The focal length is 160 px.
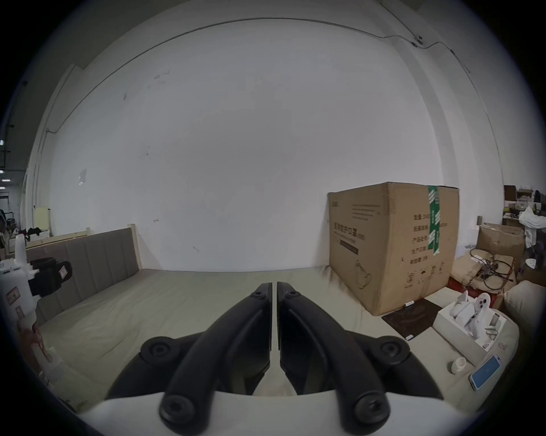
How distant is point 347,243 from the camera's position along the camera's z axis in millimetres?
760

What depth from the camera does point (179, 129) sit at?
96.5cm

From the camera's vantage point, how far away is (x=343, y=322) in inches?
18.36

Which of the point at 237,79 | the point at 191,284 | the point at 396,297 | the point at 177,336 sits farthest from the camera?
the point at 237,79

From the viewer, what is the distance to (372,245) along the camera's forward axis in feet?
1.729

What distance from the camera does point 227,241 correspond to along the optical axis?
1.032m

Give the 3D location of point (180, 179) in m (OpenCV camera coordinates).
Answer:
(-0.647, -0.272, 0.995)

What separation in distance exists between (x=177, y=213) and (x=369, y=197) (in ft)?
3.757

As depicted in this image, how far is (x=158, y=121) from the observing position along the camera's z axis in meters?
0.952

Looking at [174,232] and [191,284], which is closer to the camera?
[191,284]

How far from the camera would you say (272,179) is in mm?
1008

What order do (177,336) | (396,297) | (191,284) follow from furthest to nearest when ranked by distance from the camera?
(191,284) > (396,297) > (177,336)

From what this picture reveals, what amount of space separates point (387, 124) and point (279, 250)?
52.92 inches

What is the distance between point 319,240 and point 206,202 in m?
0.801

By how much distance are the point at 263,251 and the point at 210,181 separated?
0.585 metres

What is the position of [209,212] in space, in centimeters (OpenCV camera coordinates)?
(-41.8, -4.0, 101.6)

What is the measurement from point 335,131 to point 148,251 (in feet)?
5.549

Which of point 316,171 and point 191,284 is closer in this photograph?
point 191,284

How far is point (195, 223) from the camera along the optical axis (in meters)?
1.020

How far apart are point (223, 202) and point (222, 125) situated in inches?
21.72

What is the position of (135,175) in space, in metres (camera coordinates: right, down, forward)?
(-1.134, -0.350, 0.982)

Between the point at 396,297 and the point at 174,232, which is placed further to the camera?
the point at 174,232

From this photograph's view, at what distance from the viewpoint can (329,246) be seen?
3.444ft
